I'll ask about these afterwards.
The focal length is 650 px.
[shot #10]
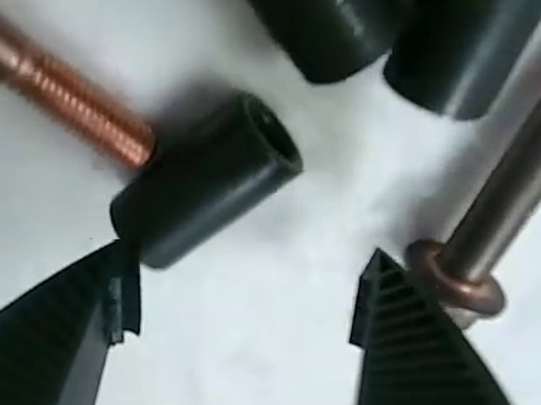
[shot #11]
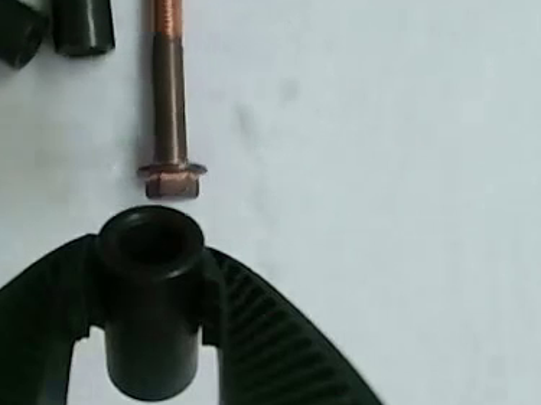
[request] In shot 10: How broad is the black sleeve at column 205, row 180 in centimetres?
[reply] 1.7
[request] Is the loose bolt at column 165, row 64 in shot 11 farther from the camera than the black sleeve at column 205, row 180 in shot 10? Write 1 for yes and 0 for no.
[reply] 1
